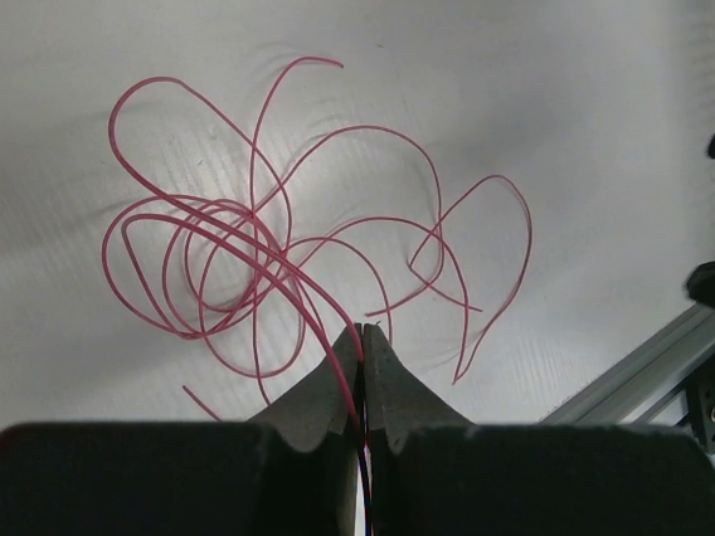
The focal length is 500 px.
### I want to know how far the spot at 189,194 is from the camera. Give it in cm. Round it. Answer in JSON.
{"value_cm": 19}

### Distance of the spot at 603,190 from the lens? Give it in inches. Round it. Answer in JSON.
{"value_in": 11}

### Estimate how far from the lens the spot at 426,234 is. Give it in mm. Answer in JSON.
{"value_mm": 236}

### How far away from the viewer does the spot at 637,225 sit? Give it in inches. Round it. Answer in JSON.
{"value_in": 12}

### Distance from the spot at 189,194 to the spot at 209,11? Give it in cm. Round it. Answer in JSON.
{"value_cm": 7}

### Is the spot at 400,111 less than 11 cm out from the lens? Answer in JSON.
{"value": false}

